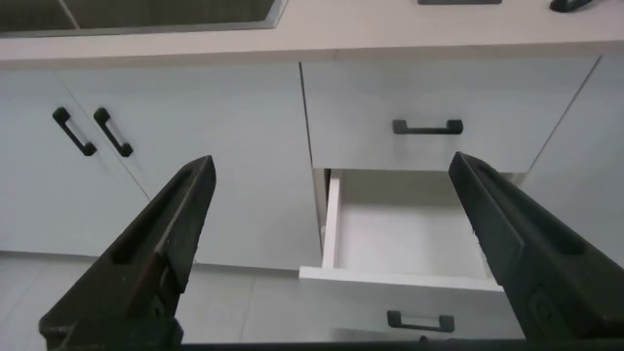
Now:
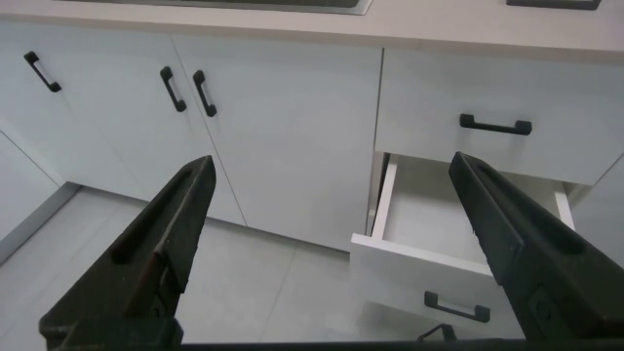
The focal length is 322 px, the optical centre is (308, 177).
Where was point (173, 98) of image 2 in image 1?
[76, 142]
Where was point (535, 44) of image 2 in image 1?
[452, 42]
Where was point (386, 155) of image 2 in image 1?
[327, 171]
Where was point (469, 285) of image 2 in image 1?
[429, 298]
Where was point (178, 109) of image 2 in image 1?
[86, 153]
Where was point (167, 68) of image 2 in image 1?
[61, 110]
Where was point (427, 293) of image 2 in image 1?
[390, 313]
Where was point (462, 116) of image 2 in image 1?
[394, 122]
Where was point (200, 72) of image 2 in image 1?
[102, 110]
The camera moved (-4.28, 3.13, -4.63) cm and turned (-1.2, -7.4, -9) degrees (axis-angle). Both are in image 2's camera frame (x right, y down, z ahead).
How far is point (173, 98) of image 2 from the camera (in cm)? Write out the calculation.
Match in image 1: (76, 142)
Lens distortion: small
Corrected for the turn = (76, 142) rotated by (1.2, 7.4, 9) degrees = (141, 108)
Parallax in x = 141 − 173 = -32 px
Pixels from centre = 141 − 308 = -167 px
Depth = (focal length × move right − pixels from centre × move ahead) / parallax = (322 × (-4.28) − (-167) × (-4.63)) / (-32) = (-1378.16 − 773.21) / (-32) = -2151.37 / (-32) = 67.2 cm
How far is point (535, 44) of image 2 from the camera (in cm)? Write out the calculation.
Match in image 1: (452, 42)
Lens distortion: small
Corrected for the turn = (452, 42) rotated by (1.2, 7.4, 9) degrees = (529, 53)
Parallax in y = 53 − 44 = 9 px, too small to triangulate
Depth by eye ≈ 41.1 cm
